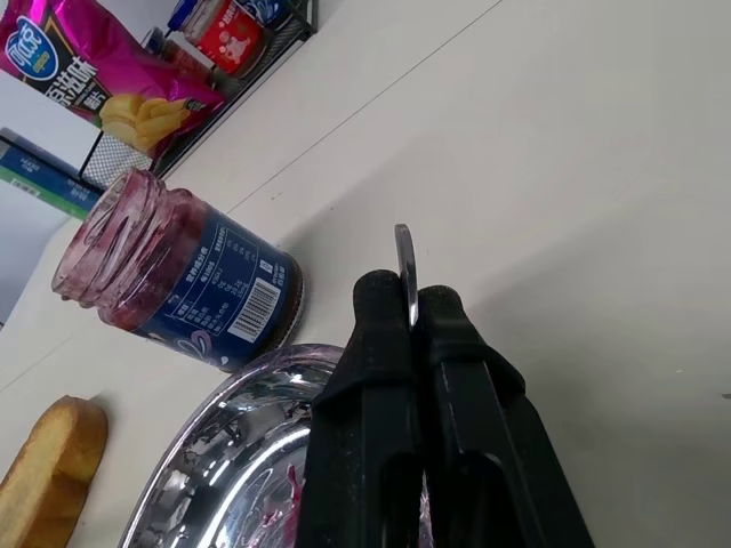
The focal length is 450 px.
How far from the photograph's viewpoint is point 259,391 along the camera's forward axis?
0.508ft

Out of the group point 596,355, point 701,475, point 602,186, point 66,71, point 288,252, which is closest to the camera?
point 701,475

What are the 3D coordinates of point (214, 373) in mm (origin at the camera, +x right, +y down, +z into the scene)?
(-69, 47, 214)

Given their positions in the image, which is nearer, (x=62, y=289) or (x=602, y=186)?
(x=602, y=186)

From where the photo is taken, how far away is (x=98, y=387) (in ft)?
1.04

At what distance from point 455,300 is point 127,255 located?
0.12m

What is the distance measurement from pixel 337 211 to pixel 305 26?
23.4 cm

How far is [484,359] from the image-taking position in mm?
71

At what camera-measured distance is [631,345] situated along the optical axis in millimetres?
98

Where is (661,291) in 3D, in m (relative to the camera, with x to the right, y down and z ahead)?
(0.067, 0.004, 0.100)

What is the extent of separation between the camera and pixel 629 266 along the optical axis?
4.23 inches

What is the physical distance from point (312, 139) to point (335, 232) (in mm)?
95

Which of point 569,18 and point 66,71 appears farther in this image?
point 66,71

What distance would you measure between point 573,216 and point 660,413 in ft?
0.19

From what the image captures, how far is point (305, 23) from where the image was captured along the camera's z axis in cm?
36.4

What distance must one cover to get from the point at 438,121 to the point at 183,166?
0.34m

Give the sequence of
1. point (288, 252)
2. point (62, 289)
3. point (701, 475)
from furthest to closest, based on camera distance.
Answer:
point (288, 252), point (62, 289), point (701, 475)

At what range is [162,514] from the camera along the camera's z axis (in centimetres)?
16.9

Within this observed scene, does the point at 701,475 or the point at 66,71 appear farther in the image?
the point at 66,71

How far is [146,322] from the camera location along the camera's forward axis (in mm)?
161

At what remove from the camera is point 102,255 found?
0.489 ft

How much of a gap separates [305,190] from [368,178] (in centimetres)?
5.1

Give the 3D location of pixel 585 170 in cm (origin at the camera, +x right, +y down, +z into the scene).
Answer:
(6.6, -3.1, 13.0)
